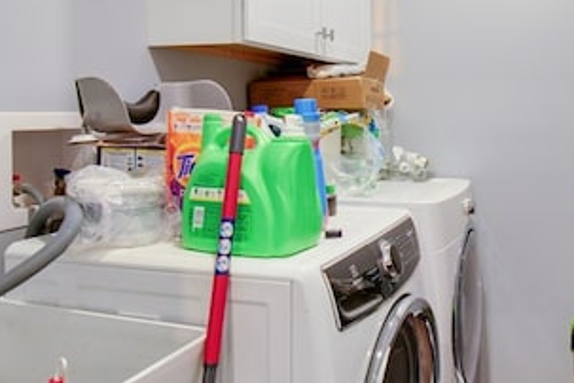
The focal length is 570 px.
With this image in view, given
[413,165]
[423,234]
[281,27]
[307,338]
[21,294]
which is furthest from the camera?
[413,165]

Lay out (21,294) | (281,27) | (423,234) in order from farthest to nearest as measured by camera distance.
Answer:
(281,27)
(423,234)
(21,294)

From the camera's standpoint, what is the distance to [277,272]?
3.40 ft

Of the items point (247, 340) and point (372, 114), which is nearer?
point (247, 340)

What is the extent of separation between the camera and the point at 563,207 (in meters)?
2.23

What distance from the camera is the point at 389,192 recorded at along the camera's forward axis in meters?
1.95

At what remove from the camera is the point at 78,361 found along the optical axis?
1172 millimetres

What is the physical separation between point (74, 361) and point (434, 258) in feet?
3.16

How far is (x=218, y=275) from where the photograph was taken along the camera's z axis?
1.05m

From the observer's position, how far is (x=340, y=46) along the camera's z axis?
235 centimetres

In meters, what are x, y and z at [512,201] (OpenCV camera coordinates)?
(0.98, 0.05, 2.33)

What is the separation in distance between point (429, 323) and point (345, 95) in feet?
3.28

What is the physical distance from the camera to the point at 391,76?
2562 mm

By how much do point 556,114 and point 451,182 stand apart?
547mm

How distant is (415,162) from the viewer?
232 centimetres

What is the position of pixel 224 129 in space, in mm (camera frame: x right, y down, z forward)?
(-115, -124, 1187)

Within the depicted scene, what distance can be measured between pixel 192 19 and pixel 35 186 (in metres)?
0.67

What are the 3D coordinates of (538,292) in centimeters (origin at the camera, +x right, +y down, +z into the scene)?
(109, 44, 230)

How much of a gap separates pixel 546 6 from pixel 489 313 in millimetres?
1358

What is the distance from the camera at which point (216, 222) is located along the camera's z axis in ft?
3.81

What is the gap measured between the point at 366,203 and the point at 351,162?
1.38 ft

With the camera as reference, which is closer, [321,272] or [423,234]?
[321,272]

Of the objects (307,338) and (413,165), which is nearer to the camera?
(307,338)
